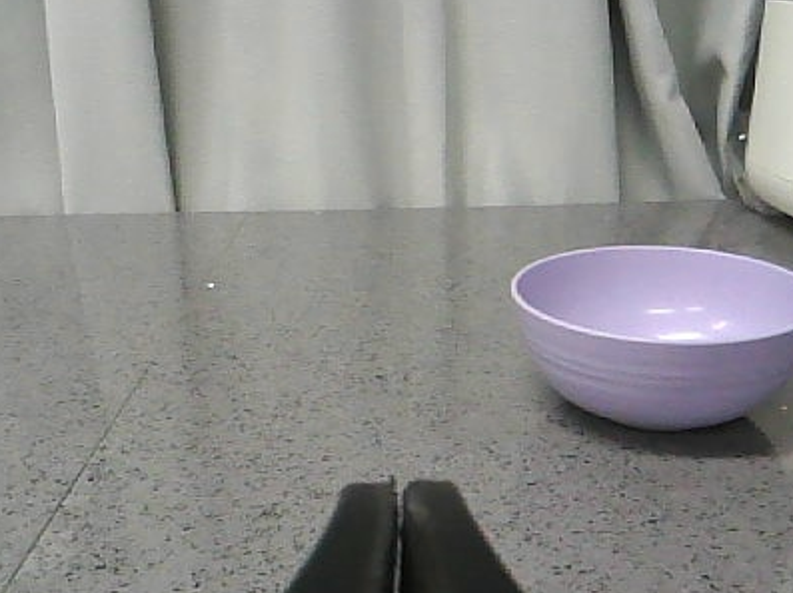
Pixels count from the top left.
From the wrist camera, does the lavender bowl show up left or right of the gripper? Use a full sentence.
To center on the lavender bowl, the arm must translate right.
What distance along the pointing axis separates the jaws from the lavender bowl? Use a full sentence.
Moving straight along its axis, the tool tip reaches the level of the lavender bowl after 261 mm.
